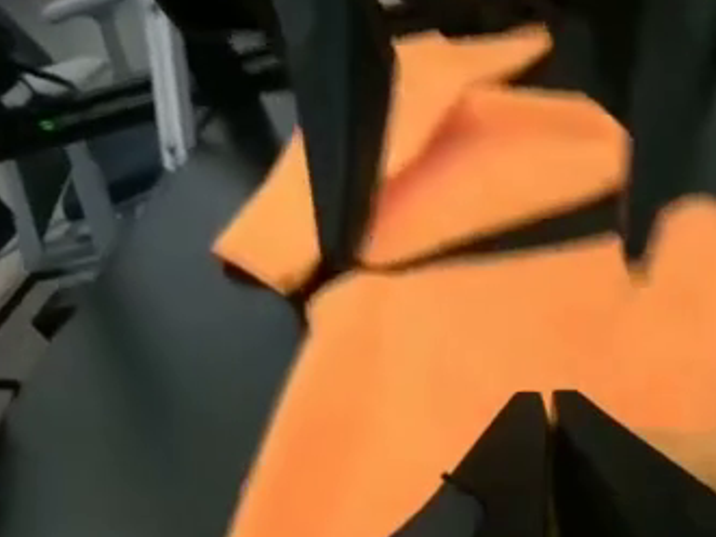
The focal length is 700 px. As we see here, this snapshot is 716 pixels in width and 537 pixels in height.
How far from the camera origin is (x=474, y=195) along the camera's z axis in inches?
15.18

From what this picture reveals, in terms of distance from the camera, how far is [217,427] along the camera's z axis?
33.0cm

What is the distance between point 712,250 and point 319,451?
7.32 inches

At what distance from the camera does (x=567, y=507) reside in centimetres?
8.2

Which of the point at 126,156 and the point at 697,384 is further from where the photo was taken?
the point at 126,156

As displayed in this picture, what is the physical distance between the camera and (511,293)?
0.310 meters

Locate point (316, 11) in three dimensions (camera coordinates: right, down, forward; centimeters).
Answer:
(-0.7, -4.6, 12.9)

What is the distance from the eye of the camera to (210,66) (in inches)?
25.39

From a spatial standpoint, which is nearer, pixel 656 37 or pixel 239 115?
pixel 656 37

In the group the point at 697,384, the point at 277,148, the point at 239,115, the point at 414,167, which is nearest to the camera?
the point at 697,384

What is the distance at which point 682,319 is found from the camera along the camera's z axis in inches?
10.33

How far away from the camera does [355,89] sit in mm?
130

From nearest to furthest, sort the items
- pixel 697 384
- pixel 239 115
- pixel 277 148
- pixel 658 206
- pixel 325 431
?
pixel 658 206 < pixel 697 384 < pixel 325 431 < pixel 277 148 < pixel 239 115

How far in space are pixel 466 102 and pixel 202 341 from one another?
208mm

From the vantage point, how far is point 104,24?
1.851m

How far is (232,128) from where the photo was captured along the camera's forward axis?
595 millimetres

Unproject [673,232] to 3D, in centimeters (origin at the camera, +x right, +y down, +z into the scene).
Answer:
(14.2, -1.7, 29.8)

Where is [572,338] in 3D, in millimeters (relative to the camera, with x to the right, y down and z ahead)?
(88, 29, 277)

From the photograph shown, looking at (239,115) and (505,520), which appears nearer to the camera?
(505,520)

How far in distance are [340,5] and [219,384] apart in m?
0.255

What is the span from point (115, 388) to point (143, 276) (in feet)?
0.317

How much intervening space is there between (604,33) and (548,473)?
1.563 ft

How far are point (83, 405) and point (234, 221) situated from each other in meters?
0.131
